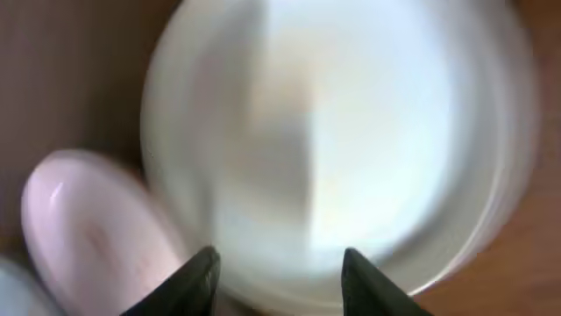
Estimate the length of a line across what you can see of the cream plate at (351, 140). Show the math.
Actual size ≈ 25.1 cm
Opposite edges: (144, 158), (530, 158)
Size in pixels = 530 - 144 = 386 px
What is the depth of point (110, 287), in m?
0.277
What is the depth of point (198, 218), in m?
0.217
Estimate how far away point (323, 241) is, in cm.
17.5
